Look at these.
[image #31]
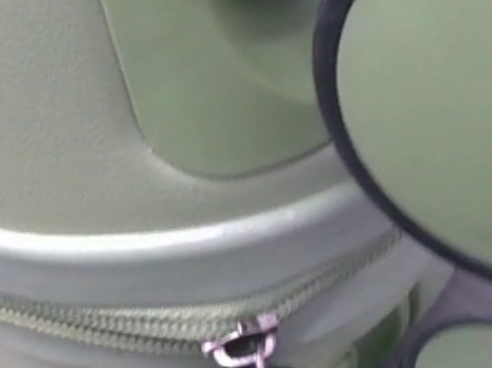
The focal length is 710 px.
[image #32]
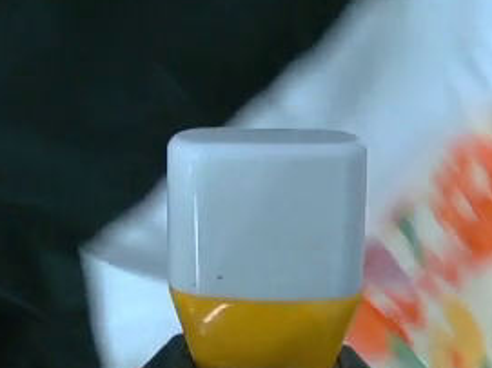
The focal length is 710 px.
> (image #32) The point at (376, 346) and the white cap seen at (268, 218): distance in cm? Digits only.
12.7
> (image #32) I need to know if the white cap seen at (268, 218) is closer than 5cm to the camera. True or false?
false
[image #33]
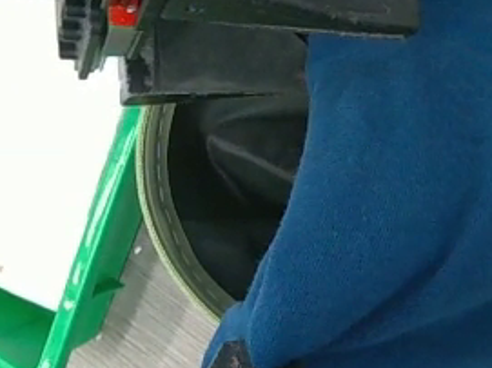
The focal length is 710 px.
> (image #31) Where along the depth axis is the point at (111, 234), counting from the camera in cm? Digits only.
12.1
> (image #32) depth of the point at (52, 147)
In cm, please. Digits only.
23.5
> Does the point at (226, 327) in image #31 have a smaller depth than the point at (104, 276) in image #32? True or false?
true
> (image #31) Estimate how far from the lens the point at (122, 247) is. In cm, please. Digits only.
12.0
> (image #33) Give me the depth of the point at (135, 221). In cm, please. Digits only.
41.0
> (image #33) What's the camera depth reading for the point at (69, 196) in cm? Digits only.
39.1
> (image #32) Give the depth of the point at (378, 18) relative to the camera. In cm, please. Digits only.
21.8
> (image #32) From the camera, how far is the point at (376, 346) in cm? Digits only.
22.9
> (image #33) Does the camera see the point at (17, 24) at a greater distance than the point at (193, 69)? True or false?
true
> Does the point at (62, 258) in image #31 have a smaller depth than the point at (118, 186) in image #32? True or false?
true
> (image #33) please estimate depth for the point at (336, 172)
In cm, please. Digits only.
15.9
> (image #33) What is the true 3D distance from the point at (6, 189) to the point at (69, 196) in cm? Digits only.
4.3
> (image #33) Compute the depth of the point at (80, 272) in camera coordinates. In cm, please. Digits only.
38.0
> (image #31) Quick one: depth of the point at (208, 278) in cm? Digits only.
12.4
